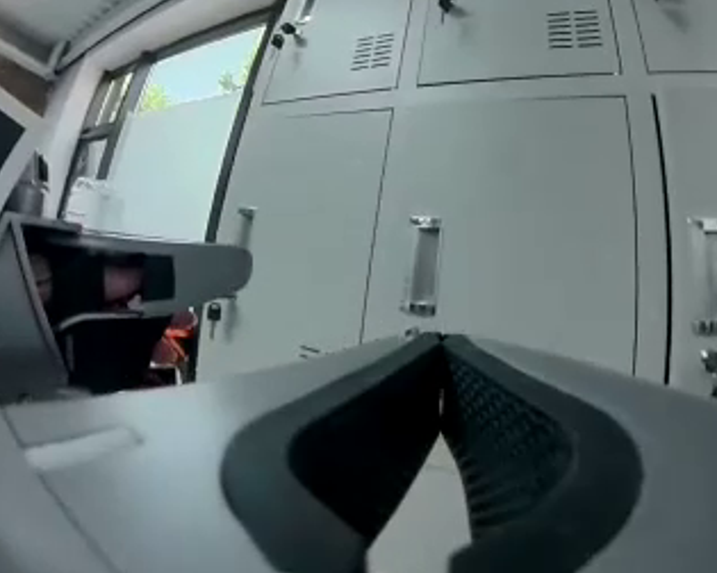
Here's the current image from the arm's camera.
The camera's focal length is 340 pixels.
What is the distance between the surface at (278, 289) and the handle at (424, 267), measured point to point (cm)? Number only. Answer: 20.9
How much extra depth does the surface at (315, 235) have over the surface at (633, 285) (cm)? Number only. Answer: 19.0
